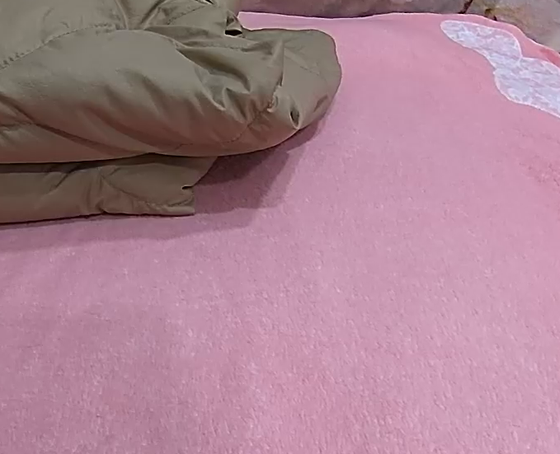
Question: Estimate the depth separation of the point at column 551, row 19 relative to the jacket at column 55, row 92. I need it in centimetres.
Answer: It's 45.0cm deeper.

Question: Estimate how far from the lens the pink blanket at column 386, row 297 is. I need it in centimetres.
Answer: Roughly 17.7cm.

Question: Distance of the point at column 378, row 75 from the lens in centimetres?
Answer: It's roughly 41.0cm from the lens.

